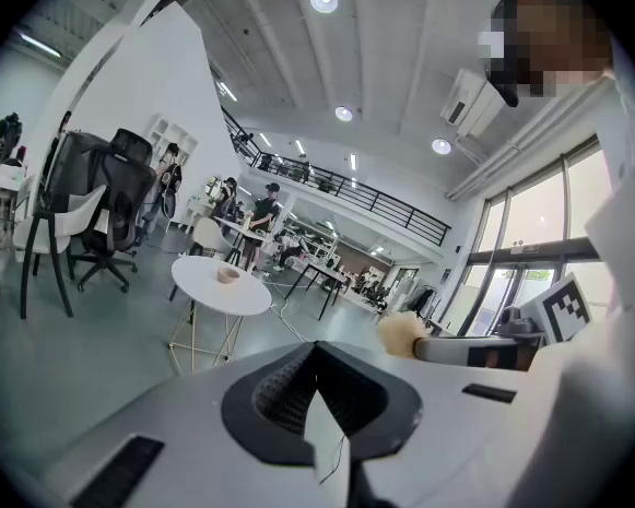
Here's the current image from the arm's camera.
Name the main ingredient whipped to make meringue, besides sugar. Egg whites
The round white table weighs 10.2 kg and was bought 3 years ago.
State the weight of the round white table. 10.2 kg
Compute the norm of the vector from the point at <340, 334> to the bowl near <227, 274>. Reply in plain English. The bowl near <227, 274> lies at a distance from the point at <340, 334> of about 2.13 metres.
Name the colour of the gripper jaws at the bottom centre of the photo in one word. Black
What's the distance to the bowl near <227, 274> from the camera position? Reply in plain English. The bowl near <227, 274> appears at a camera distance of 0.74 metres.
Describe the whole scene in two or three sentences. A wide-angle view shows a large, bright indoor workspace with a high ceiling, a railed upper level and tall windows on the right. Chairs, tables and several people are spread across the room, with a small round white table in the middle distance. Dark gripper jaws are in the foreground, and a fluffy tan object is to their right.
